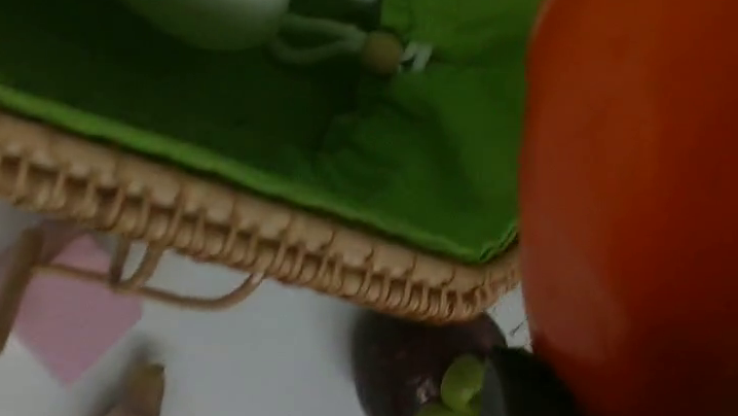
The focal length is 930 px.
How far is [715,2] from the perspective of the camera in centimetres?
8.1

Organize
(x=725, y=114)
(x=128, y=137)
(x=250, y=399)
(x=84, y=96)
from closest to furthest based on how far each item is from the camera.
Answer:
(x=725, y=114) → (x=128, y=137) → (x=84, y=96) → (x=250, y=399)

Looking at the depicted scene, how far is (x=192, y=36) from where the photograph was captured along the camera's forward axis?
0.994ft

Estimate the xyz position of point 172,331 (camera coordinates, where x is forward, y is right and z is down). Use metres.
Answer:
(0.360, -0.077, 0.048)

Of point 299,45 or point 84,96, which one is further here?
point 299,45

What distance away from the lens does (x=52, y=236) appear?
29.8 cm

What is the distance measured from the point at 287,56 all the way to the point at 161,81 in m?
0.050

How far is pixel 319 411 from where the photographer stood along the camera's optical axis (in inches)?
16.15

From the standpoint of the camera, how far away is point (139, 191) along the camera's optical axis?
20.3 centimetres

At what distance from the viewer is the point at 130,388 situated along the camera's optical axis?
1.123 ft

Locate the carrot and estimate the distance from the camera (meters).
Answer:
(726, 162), 0.083 meters

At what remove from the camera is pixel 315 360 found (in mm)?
406

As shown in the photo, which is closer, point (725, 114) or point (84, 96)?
point (725, 114)

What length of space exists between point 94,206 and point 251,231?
0.040 metres

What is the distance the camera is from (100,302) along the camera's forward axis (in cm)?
29.6

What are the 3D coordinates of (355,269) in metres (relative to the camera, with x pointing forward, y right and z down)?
(0.245, -0.004, 0.016)

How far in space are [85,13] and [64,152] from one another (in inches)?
5.19
